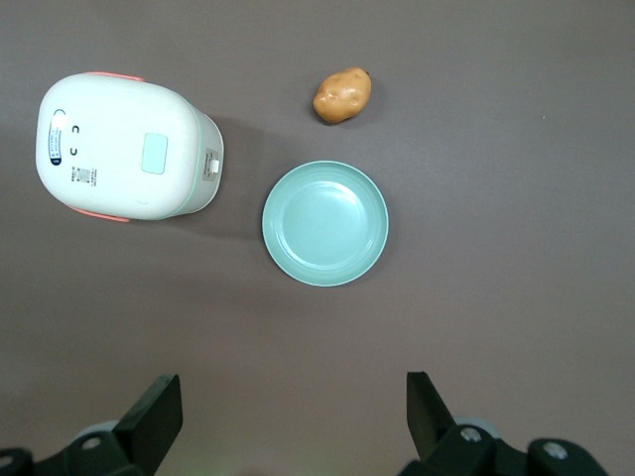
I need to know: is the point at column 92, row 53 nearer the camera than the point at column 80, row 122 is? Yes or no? No.
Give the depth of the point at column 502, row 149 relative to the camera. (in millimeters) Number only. 606
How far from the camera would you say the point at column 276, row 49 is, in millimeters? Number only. 596
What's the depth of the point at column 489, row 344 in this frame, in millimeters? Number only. 643
